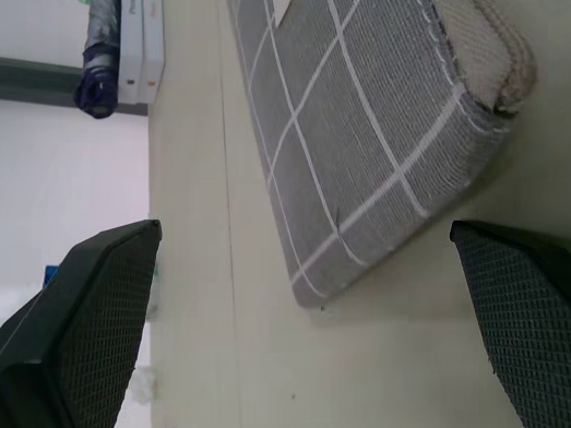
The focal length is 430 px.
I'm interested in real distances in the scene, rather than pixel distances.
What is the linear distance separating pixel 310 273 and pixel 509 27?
0.311ft

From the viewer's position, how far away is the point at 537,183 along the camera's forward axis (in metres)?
0.082

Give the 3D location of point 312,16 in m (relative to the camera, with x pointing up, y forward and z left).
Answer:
(0.059, 0.128, -0.008)

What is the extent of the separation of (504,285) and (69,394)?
7.4 centimetres

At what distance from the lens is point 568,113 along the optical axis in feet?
0.247

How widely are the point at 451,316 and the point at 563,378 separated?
0.035 metres

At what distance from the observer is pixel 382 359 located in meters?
0.125

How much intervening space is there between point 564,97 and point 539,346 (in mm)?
43

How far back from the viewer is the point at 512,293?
78mm

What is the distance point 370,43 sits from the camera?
100 mm

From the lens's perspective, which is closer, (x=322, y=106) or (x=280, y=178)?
(x=322, y=106)

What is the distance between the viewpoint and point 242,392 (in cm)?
24.4

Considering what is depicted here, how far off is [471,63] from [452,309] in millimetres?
55

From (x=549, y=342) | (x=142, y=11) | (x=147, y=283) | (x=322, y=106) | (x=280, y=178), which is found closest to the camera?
(x=549, y=342)

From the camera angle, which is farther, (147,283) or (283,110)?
(283,110)

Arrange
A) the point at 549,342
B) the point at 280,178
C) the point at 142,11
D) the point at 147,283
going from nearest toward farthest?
the point at 549,342, the point at 147,283, the point at 280,178, the point at 142,11

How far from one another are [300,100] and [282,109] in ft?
0.053

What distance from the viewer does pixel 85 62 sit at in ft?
1.780

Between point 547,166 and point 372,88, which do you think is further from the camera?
point 372,88

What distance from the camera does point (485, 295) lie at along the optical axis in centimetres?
8.7

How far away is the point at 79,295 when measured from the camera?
0.062 m

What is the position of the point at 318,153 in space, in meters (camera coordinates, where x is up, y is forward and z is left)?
(0.019, 0.133, -0.010)

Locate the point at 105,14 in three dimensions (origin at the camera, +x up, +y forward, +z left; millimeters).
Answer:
(271, 563, 245)
